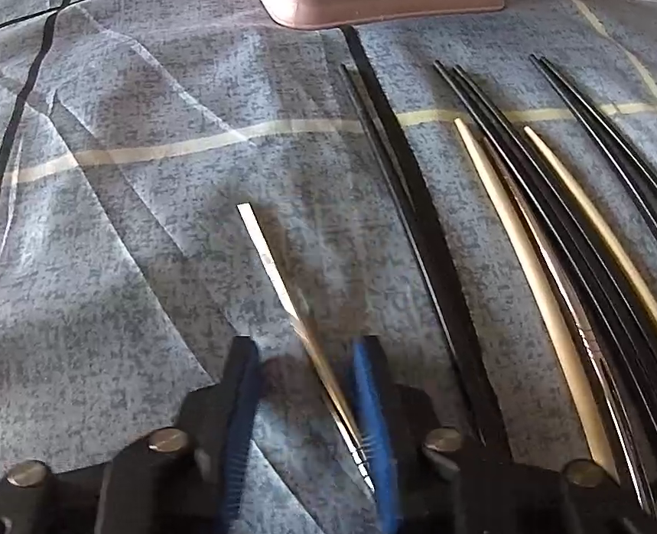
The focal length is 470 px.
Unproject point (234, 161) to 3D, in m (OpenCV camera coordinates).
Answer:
(-0.034, -0.038, 0.163)

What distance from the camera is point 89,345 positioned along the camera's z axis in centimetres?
12.4

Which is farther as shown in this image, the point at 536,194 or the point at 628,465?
the point at 536,194

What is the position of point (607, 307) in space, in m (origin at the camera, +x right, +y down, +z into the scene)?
(0.094, 0.015, 0.138)

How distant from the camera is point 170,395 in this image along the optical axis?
12.0 centimetres

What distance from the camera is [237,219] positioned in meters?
0.15

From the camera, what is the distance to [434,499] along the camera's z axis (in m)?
0.07

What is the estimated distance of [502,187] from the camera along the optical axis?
161 millimetres

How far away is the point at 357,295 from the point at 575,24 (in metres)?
0.24

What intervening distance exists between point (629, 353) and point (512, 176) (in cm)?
7.8

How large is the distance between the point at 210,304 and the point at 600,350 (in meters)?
0.12

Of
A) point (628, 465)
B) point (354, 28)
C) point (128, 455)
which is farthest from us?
point (354, 28)

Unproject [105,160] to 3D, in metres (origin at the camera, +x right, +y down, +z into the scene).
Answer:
(-0.085, -0.040, 0.161)

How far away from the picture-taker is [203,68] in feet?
0.63

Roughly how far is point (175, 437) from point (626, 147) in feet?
0.68

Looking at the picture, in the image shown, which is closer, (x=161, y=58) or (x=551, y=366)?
(x=551, y=366)

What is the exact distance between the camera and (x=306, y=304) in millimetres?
137

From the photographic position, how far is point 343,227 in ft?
0.49

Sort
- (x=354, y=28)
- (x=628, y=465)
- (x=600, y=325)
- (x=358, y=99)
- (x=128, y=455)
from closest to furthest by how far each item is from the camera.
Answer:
(x=128, y=455)
(x=628, y=465)
(x=600, y=325)
(x=358, y=99)
(x=354, y=28)

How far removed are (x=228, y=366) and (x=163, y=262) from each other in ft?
0.16

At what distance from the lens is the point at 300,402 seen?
122 mm

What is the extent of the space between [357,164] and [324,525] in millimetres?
119

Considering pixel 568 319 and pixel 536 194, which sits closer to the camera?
pixel 568 319
